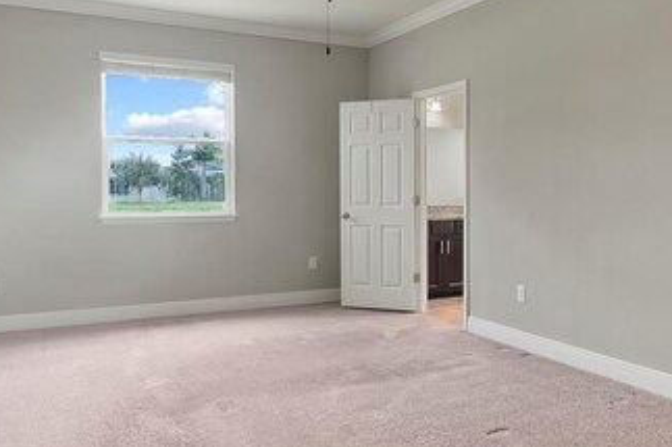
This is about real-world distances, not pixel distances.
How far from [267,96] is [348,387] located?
136 inches

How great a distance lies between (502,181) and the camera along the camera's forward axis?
4.98m

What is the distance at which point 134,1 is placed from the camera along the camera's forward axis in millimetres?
5686

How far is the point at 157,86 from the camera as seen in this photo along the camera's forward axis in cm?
622

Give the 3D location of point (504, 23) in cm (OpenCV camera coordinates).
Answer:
(129, -152, 484)

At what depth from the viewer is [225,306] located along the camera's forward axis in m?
6.50

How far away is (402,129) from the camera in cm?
614

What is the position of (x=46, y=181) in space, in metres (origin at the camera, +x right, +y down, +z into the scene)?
(-2.37, -0.37, 5.80)

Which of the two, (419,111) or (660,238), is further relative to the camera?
(419,111)

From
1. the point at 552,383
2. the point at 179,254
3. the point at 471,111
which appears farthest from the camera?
the point at 179,254

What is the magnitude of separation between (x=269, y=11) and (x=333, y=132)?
151 centimetres

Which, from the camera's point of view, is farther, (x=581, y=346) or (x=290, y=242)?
(x=290, y=242)

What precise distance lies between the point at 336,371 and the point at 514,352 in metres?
1.31

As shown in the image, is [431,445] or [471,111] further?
[471,111]

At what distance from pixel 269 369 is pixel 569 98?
2.64 meters

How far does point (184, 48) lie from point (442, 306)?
346 cm

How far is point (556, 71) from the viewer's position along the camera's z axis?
4.36 meters

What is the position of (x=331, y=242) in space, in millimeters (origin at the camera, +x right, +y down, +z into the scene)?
(-21, 172, 6935)

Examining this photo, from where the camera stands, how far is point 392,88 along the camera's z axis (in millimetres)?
6513

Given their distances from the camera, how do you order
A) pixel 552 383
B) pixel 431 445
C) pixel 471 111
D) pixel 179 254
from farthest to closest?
pixel 179 254 → pixel 471 111 → pixel 552 383 → pixel 431 445

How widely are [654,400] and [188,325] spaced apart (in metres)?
3.73

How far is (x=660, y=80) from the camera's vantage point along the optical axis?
11.7 ft

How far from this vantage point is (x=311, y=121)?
6777 mm
